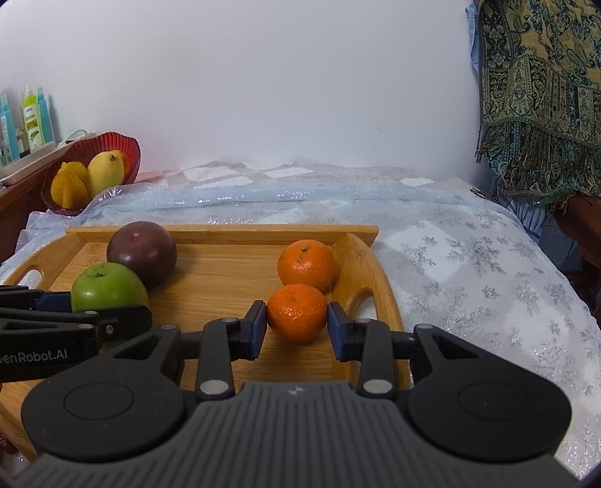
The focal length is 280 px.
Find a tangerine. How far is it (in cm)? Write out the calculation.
Pixel: (297, 309)
Endpoints: (297, 283), (297, 342)
Size in the image = 342 − 283 = 59 px
Real size ≈ 3.1 cm
Depth = focal length × real size ÷ size in the image = 280 × 3.1 ÷ 59 = 14.7 cm
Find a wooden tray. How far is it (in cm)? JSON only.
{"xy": [226, 265], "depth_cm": 23.7}
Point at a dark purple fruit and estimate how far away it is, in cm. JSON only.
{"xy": [142, 246], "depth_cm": 19.6}
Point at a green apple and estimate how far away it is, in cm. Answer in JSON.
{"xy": [107, 283], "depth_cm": 14.3}
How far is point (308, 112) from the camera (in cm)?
53.4
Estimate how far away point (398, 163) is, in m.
0.57
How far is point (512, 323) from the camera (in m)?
0.17
